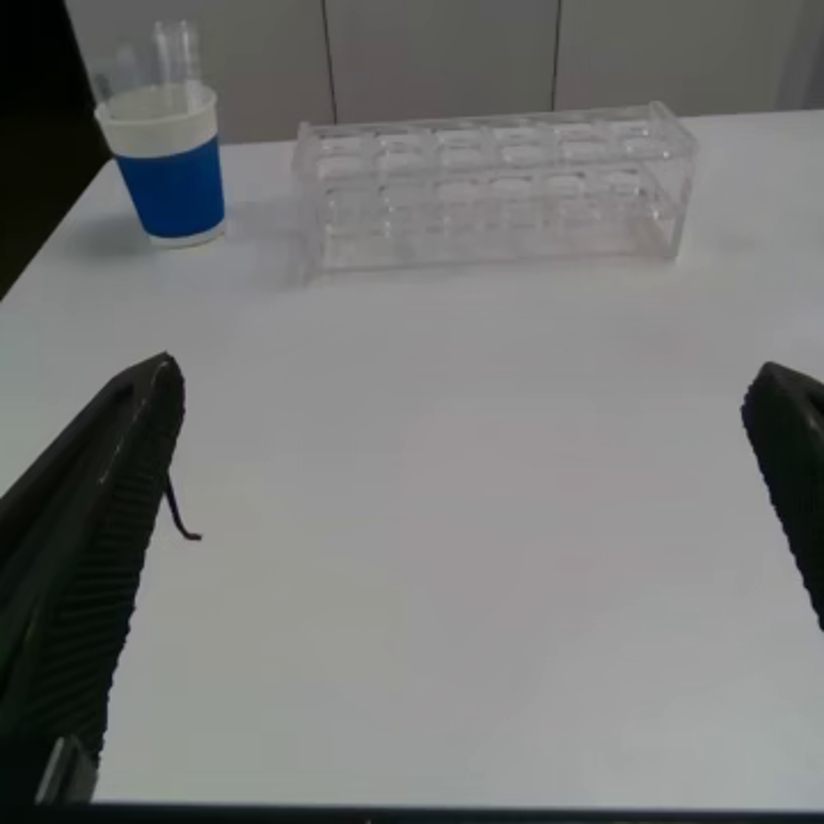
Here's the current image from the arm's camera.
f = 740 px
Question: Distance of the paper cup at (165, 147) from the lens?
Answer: Roughly 18.6 in from the viewpoint.

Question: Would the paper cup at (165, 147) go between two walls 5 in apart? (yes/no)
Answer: yes

